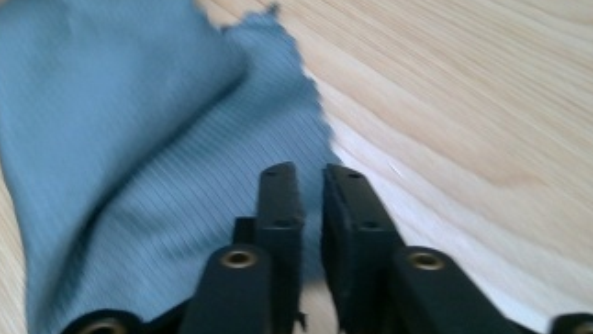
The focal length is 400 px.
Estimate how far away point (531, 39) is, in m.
0.179
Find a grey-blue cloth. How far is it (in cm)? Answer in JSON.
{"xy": [151, 105], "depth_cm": 13.9}
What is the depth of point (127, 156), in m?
0.129
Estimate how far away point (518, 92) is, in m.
0.166
